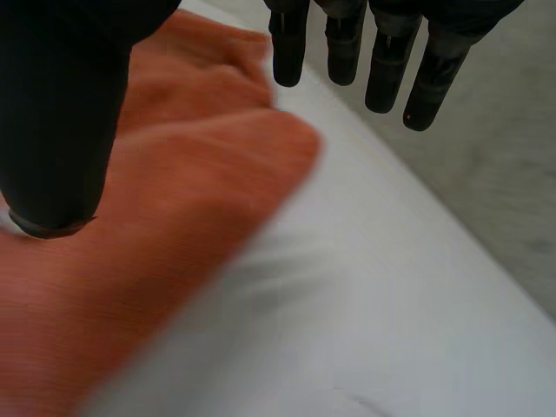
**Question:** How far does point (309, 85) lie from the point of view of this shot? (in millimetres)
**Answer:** around 751 millimetres

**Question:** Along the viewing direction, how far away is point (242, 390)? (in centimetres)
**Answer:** around 19.0 centimetres

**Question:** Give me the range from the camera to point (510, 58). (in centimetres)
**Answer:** around 59.8 centimetres

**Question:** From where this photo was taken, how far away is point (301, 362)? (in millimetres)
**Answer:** around 226 millimetres

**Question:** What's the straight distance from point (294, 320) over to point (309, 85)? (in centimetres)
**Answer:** around 61.4 centimetres

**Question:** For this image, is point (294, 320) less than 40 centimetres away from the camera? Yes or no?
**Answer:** yes

